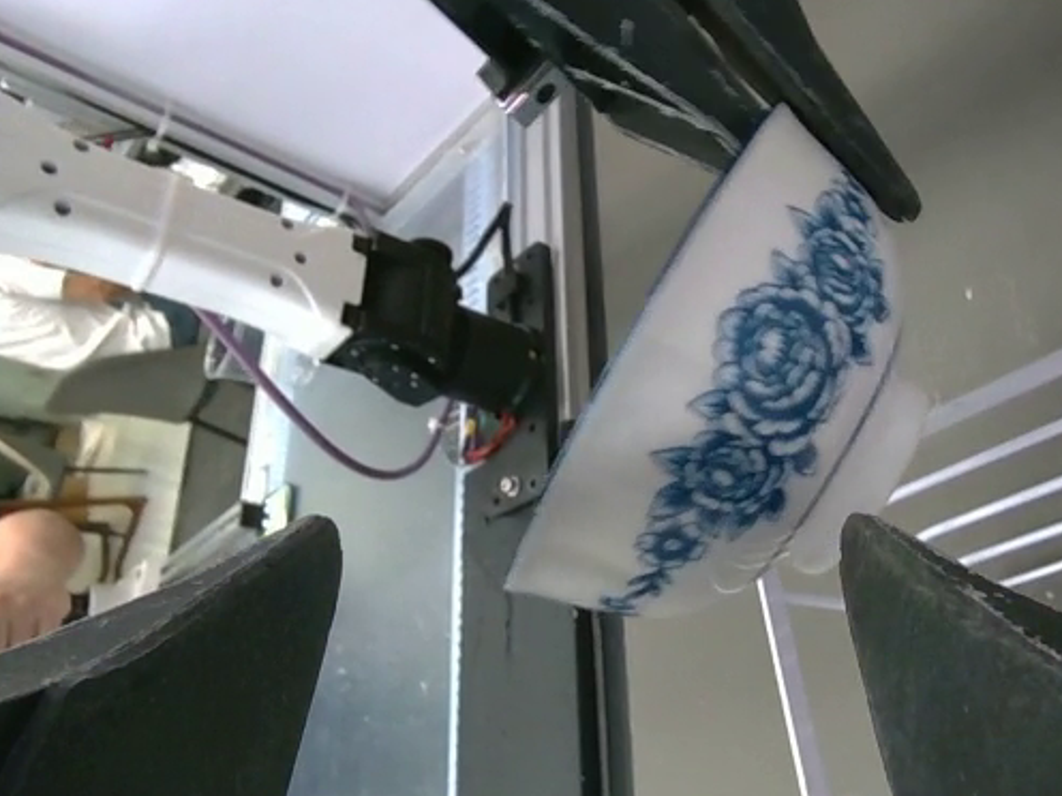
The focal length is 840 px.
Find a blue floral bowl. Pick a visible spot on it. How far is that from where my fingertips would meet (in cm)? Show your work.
Where the fingertips would meet: pixel (589, 534), depth ≈ 14.9 cm
Blue floral bowl: pixel (750, 418), depth ≈ 13.8 cm
Forward = object depth − fingertip depth = 13.8 − 14.9 = -1.1 cm
Right of the fingertips ≈ 2.7 cm
Down from the fingertips ≈ -2.0 cm
Straight-line distance = √(forward² + right² + down²) = √((-1.1)² + 2.7² + (-2.0)²) = 3.5 cm
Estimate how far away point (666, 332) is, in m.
0.133
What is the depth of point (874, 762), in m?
0.335
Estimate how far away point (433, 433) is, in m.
0.665
